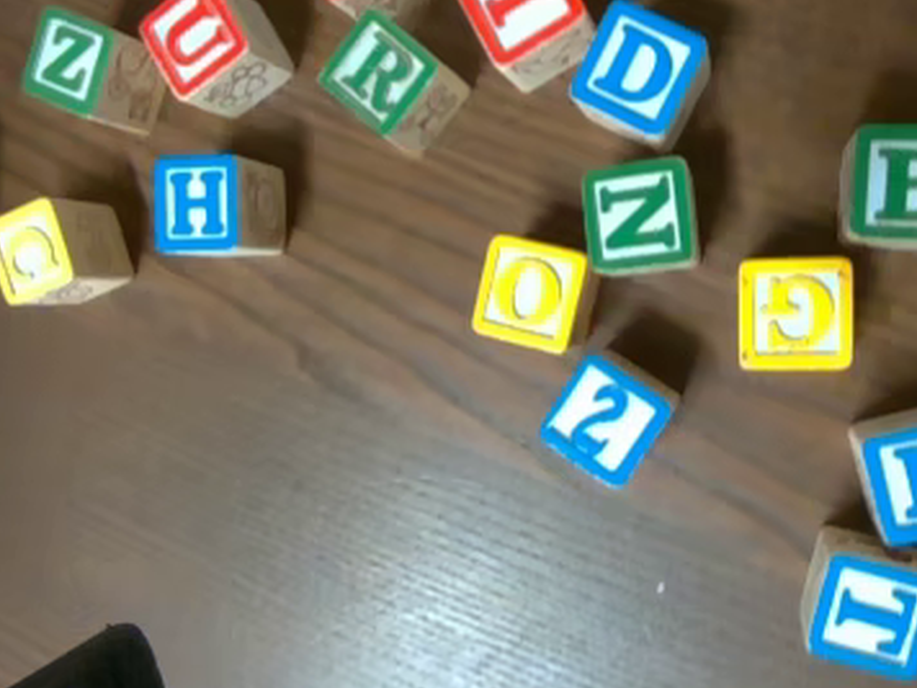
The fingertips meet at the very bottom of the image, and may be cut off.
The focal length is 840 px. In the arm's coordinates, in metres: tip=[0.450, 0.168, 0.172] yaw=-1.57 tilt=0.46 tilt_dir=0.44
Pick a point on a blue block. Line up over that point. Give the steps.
Blue block: pixel (609, 416)
Where the gripper would land: (668, 463)
Error right in the image ≈ -0.014 m
Error up in the image ≈ 0.017 m
Image right, in the arm's axes = (cos(yaw), sin(yaw)) = (cos(-1.57), sin(-1.57)) = (0.001, -1.000)
Image up, in the arm's axes = (-sin(yaw), cos(yaw)) = (1.000, 0.001)
Move = error right * image right + error up * image up = -0.014 * (0.001, -1.000) + 0.017 * (1.000, 0.001) = (0.017, 0.014) m
Goal = tip + move = (0.450, 0.168) + (0.017, 0.014) = (0.467, 0.182) m
Distance to move = sqrt(0.017^2 + 0.014^2) = 0.022 m
Lined up before the move (within 0.02 m)? 0.022 >= 0.02, so no
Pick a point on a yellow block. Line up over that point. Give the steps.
Yellow block: pixel (794, 289)
Where the gripper would land: (668, 463)
Error right in the image ≈ 0.036 m
Error up in the image ≈ 0.053 m
Image right, in the arm's axes = (cos(yaw), sin(yaw)) = (cos(-1.57), sin(-1.57)) = (0.001, -1.000)
Image up, in the arm's axes = (-sin(yaw), cos(yaw)) = (1.000, 0.001)
Move = error right * image right + error up * image up = 0.036 * (0.001, -1.000) + 0.053 * (1.000, 0.001) = (0.053, -0.036) m
Goal = tip + move = (0.450, 0.168) + (0.053, -0.036) = (0.503, 0.132) m
Distance to move = sqrt(0.053^2 + (-0.036)^2) = 0.064 m
Lined up before the move (within 0.02 m)? 0.064 >= 0.02, so no
